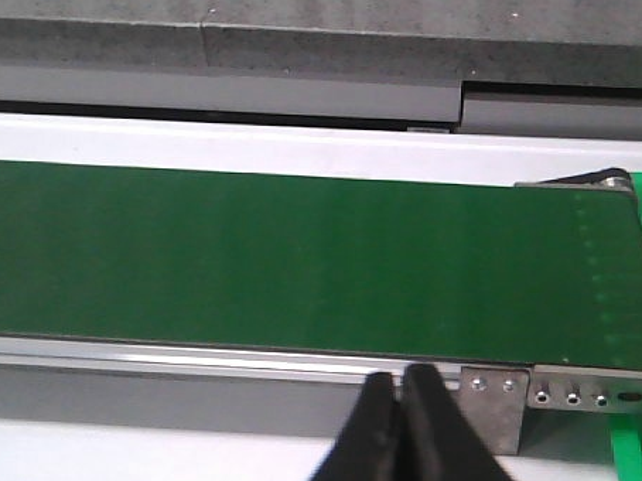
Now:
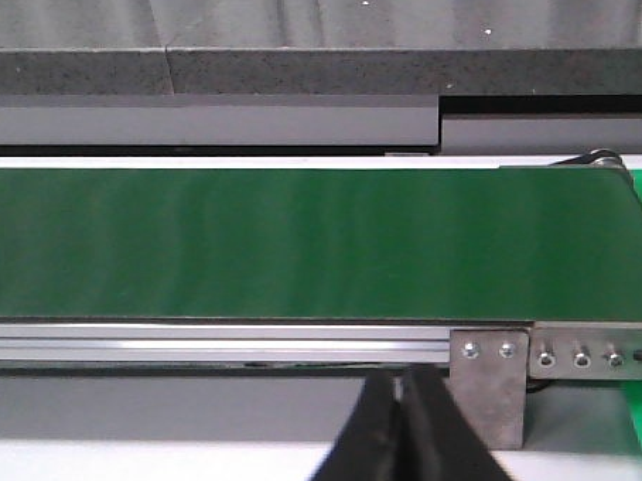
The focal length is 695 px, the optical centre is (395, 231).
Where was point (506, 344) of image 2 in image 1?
[509, 381]
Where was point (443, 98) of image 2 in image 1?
[466, 82]
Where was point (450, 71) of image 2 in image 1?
[475, 58]
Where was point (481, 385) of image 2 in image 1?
[485, 409]
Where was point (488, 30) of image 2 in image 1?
[515, 13]
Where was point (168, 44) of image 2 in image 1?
[203, 18]
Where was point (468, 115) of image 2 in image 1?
[491, 94]
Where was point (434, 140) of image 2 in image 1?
[456, 118]
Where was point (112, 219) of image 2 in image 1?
[163, 230]
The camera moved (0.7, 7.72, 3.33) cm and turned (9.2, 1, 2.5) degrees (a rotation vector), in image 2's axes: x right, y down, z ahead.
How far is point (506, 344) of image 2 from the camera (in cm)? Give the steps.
In image 1: (509, 381)
Lens distortion: small
Without the rotation = (509, 381) rotated by (-9.2, -1, -2.5) degrees = (511, 497)
Disparity in y = 497 - 344 = 153 px
Pixels from centre = 497 - 231 = 266 px
Depth = (focal length * move down - pixels from centre * move ahead) / disparity = (695 * 7.72 - 266 * 3.33) / 153 = (5365.4 - 885.78) / 153 = 4479.62 / 153 = 29.3 cm
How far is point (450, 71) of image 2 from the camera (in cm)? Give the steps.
In image 1: (475, 58)
Lens distortion: small
Without the rotation = (475, 58) rotated by (-9.2, -1, -2.5) degrees = (456, 170)
Disparity in y = 170 - 71 = 99 px
Pixels from centre = 170 - 231 = -61 px
Depth = (focal length * move down - pixels from centre * move ahead) / disparity = (695 * 7.72 - (-61) * 3.33) / 99 = (5365.4 - (-203.13)) / 99 = 5568.53 / 99 = 56.2 cm
